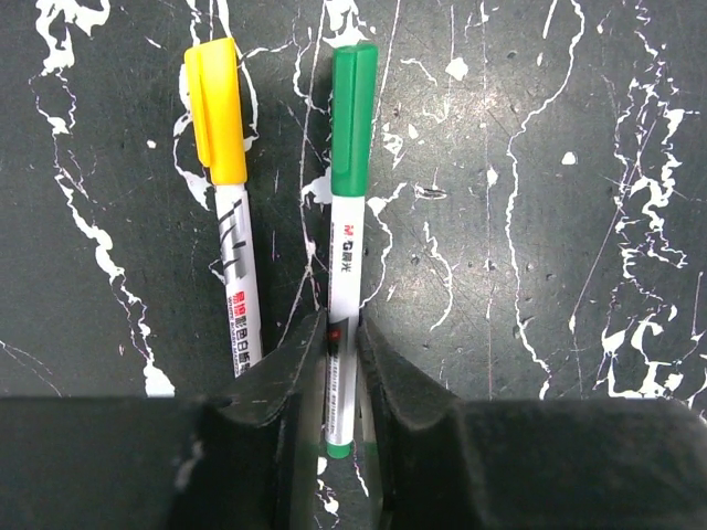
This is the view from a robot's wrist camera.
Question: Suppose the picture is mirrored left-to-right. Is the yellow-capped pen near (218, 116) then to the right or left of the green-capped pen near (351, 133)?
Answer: right

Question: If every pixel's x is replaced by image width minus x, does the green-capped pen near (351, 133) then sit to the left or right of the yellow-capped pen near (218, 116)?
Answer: left

